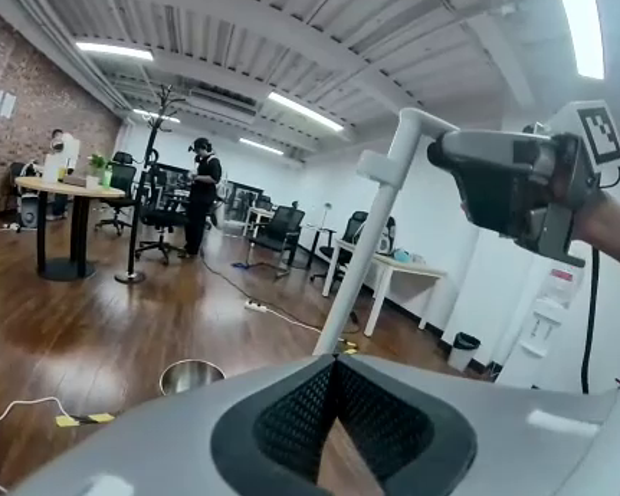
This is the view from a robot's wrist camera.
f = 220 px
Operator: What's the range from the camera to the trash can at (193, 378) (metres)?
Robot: 0.75 m
